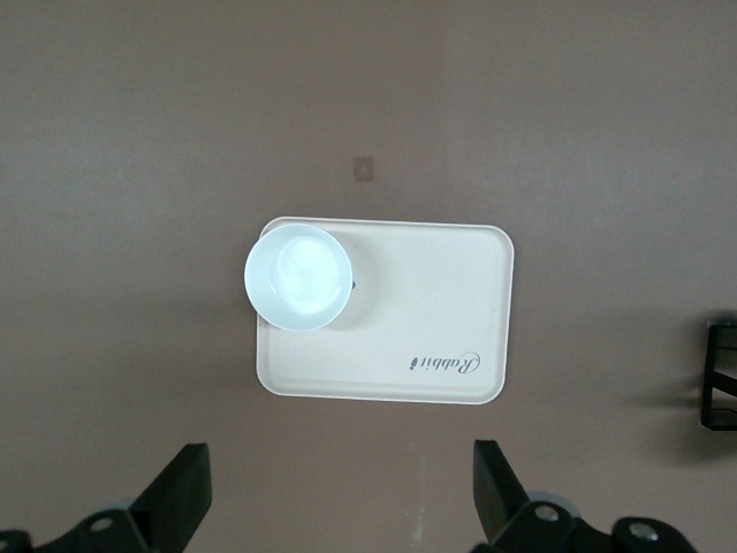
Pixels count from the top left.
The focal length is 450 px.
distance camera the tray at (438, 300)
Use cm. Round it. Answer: roughly 55 centimeters
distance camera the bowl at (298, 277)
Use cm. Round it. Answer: roughly 53 centimeters
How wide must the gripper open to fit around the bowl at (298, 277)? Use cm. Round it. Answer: roughly 12 centimeters
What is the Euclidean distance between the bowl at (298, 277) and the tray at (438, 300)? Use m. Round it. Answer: roughly 0.17 meters
